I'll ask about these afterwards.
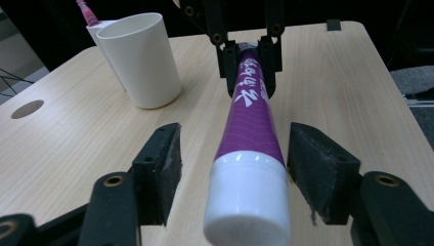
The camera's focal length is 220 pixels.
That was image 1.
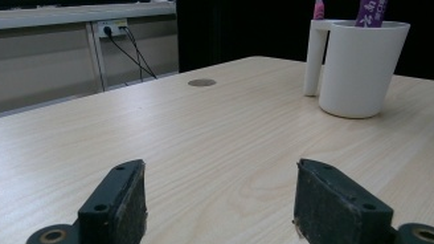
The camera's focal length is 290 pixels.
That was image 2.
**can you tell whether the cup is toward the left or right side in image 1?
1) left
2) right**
1)

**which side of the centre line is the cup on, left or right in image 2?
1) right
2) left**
1)

